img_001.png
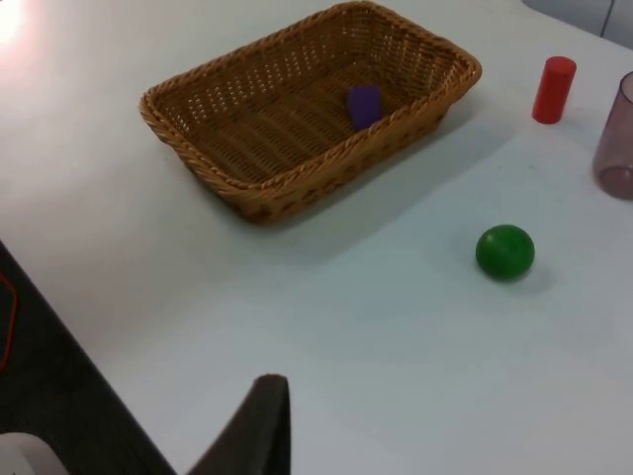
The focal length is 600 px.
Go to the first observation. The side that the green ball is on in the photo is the right.
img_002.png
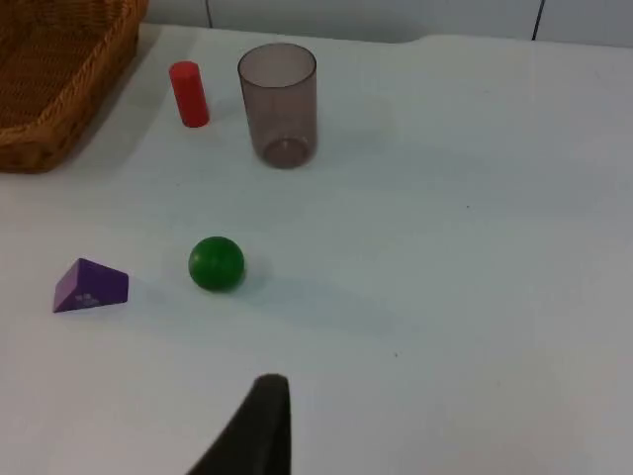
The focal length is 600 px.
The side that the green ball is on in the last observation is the left.
